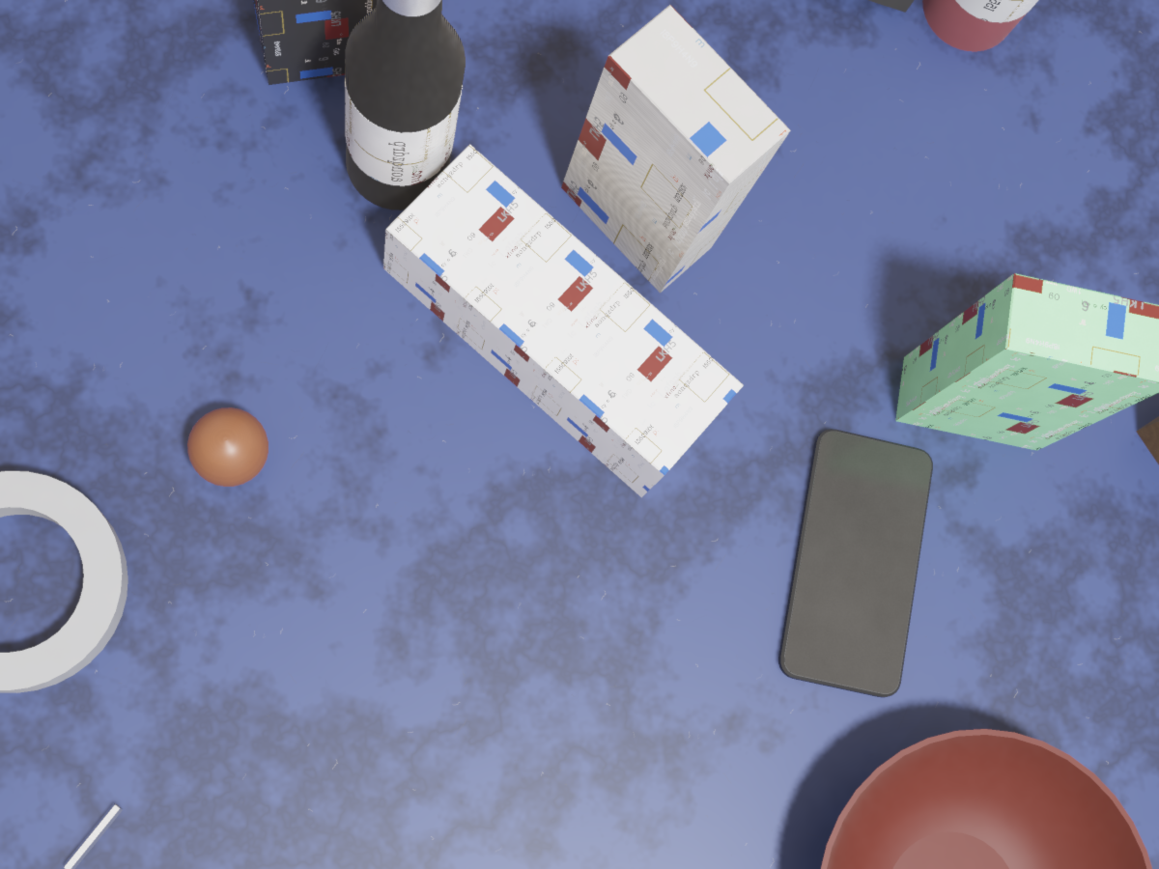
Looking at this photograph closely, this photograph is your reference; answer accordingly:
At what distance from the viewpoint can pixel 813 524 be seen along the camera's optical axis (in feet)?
3.009

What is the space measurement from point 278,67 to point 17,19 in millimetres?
154

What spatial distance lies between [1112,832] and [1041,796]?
41mm

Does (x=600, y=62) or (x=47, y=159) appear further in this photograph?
(x=600, y=62)

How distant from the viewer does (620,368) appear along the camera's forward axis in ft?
2.808

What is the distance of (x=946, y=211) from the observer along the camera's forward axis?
97.9 centimetres

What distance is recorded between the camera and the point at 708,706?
0.895 metres

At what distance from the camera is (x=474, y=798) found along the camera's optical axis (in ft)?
2.846

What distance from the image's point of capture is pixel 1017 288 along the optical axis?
0.793 meters

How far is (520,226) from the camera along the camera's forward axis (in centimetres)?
86.5

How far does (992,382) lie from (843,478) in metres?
0.117

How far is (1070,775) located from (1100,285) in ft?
0.997

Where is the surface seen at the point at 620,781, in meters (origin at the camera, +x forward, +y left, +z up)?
(0.880, -0.022, -0.190)

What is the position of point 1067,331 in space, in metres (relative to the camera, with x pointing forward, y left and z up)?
(0.792, -0.241, 0.051)

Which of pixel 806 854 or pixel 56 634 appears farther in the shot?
pixel 806 854

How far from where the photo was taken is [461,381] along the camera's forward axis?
915mm

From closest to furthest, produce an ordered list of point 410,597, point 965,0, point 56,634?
1. point 56,634
2. point 410,597
3. point 965,0

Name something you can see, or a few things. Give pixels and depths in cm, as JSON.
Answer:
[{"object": "phone", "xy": [856, 564], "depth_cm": 91.6}]
